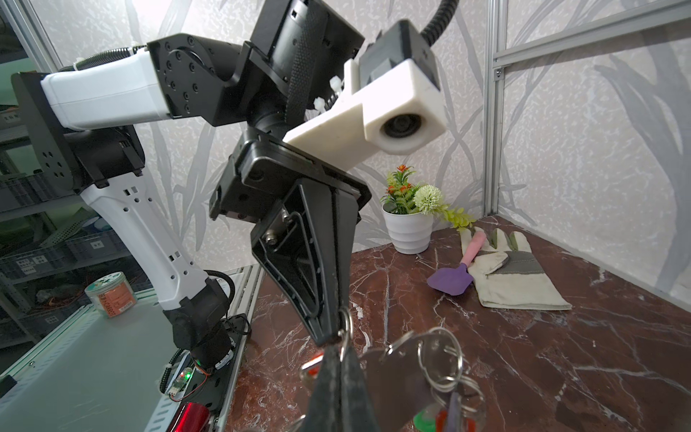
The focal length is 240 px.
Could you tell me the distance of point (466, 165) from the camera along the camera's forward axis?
0.740 meters

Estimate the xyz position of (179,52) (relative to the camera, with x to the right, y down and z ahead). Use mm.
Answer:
(-121, -119, 188)

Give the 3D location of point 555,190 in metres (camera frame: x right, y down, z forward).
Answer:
(0.515, -0.059, 0.571)

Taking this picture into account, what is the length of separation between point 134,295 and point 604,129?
116.5 cm

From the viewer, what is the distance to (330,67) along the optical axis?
0.586 feet

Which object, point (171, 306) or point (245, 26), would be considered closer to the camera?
point (171, 306)

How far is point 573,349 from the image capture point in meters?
0.350

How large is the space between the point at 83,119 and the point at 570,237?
0.875 meters

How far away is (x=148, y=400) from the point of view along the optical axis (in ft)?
1.372

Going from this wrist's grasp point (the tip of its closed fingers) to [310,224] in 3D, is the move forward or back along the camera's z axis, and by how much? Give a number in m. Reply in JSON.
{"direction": "forward", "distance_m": 0.036}

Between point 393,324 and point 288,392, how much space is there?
20.7 centimetres

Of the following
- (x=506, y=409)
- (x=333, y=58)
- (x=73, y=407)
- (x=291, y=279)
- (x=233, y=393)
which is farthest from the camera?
(x=73, y=407)

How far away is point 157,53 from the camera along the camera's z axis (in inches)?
7.79

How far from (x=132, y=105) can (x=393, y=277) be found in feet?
1.719

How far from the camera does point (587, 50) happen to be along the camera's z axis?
1.478 ft

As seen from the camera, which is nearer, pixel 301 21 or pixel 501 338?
pixel 301 21

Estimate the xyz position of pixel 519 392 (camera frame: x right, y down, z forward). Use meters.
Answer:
(0.239, 0.213, 0.317)

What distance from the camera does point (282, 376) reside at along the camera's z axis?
0.409 m

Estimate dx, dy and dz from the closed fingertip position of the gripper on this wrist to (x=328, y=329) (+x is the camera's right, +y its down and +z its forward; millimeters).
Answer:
(-3, 1, 24)

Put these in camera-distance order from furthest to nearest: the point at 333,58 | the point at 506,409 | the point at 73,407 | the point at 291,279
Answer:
the point at 73,407
the point at 506,409
the point at 333,58
the point at 291,279

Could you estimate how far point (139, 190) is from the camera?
35.3 cm

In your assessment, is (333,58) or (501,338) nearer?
(333,58)

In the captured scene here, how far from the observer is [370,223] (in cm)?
76.1

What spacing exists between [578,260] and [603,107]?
10.88 inches

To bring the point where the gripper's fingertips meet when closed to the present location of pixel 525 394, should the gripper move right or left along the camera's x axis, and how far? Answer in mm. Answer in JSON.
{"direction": "right", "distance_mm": 247}

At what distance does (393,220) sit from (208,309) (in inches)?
16.75

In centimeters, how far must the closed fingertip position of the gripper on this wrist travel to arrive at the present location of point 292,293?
5.5
